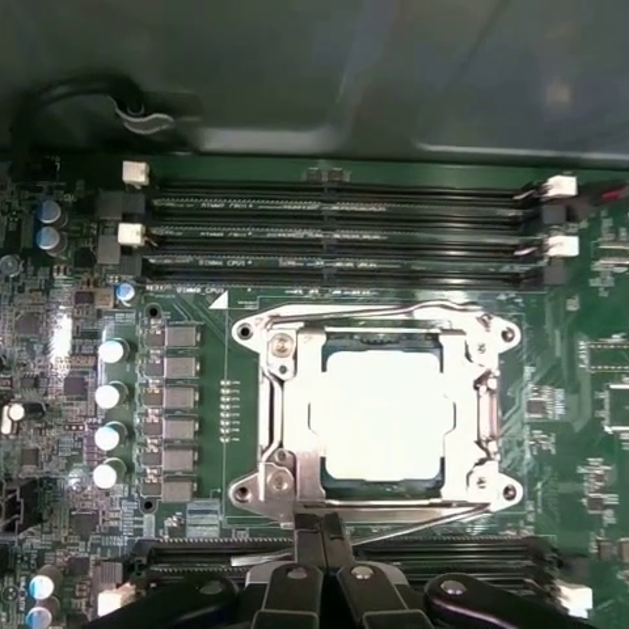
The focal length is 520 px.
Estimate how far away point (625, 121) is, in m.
0.160
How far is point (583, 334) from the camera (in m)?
0.188
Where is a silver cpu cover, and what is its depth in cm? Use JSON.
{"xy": [380, 393], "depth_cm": 17.5}
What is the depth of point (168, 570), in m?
0.171
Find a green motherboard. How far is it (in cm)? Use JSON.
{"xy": [604, 385], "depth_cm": 18.7}
